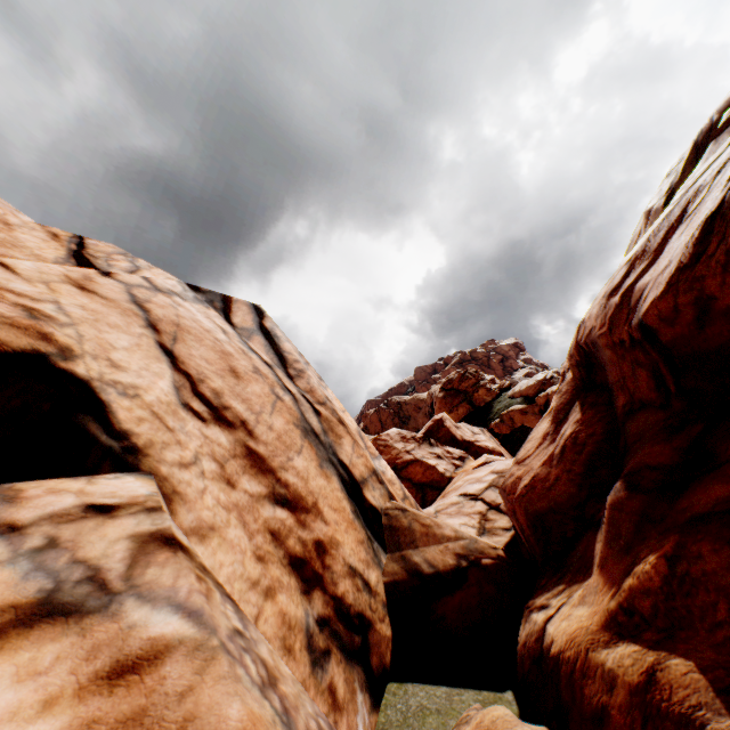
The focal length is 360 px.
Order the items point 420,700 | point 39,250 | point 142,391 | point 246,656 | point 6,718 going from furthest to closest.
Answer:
point 39,250 → point 420,700 → point 142,391 → point 246,656 → point 6,718

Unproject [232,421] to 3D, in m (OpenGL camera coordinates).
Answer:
(-3.02, -1.28, -8.29)

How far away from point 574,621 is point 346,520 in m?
5.45

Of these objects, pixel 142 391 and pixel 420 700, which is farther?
pixel 420 700

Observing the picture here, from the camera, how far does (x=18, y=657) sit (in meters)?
2.39

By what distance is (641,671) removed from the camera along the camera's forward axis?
4219mm

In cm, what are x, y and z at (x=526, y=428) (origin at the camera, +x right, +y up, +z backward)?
(2117, -830, -4788)

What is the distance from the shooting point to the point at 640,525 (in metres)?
5.55

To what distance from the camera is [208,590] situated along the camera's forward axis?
130 inches

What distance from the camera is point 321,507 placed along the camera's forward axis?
9172mm

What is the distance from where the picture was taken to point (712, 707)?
3.51 m

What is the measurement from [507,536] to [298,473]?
9.17 meters

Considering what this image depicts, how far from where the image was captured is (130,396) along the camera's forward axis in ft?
19.6

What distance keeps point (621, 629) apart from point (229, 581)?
5.60 meters

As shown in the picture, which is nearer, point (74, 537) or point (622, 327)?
point (74, 537)

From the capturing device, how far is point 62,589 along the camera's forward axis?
2.92 metres

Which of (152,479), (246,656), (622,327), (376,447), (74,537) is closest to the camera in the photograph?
(246,656)

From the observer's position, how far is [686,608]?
434 cm

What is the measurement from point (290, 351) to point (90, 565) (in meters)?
10.4

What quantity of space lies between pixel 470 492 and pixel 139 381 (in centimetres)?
1502

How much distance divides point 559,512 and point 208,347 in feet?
31.2

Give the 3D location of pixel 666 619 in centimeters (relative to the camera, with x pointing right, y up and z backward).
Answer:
(371, -313, -449)

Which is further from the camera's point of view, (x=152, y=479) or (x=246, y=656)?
(x=152, y=479)
